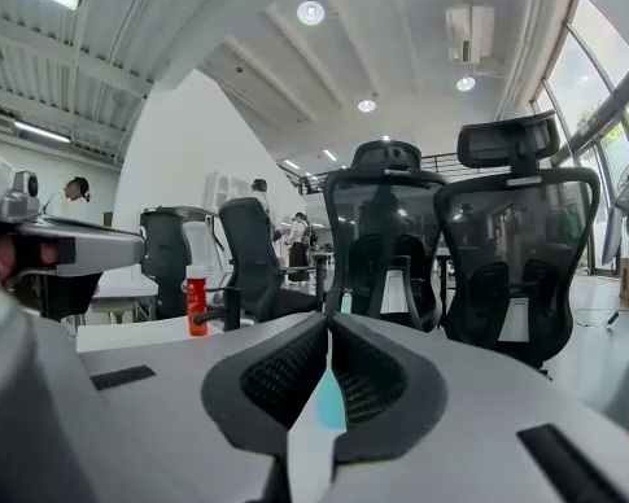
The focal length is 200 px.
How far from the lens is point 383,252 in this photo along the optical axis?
734 mm

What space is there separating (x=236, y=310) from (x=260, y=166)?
409.0cm

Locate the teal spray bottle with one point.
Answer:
[331, 399]

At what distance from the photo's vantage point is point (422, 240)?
0.713 metres

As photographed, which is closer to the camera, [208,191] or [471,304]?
[471,304]

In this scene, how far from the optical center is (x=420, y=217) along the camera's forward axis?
0.684 m

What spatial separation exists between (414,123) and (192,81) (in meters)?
5.340

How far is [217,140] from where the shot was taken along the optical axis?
2.891m

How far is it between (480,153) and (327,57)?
567.9cm

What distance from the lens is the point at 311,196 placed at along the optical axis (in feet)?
22.595

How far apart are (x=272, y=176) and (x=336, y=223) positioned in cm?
406.3

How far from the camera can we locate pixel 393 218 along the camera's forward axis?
700 mm

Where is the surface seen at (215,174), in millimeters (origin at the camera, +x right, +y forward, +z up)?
(-1629, 2855, 1208)

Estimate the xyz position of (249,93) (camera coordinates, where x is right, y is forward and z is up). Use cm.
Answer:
(-210.3, 470.3, 474.3)

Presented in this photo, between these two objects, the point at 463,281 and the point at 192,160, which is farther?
the point at 192,160

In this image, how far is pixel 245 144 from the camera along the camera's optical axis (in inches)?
138.28

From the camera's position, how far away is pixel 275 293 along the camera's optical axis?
37.58 inches

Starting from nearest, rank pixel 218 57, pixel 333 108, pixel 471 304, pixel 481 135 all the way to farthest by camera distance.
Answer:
1. pixel 481 135
2. pixel 471 304
3. pixel 218 57
4. pixel 333 108
